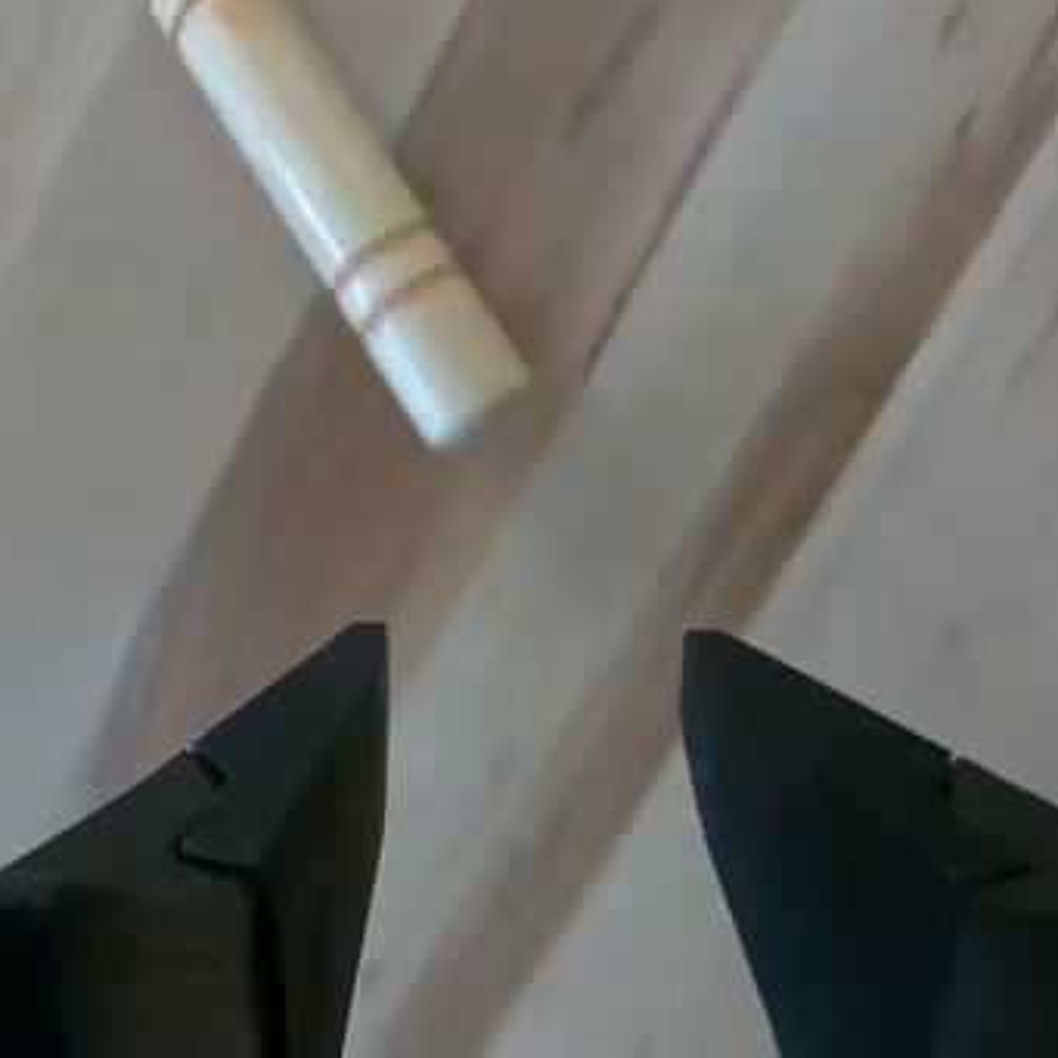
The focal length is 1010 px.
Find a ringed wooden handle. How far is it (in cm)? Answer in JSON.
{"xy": [318, 193], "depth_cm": 13.9}
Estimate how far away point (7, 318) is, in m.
0.161
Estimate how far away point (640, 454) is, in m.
0.164
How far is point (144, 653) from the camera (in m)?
0.168
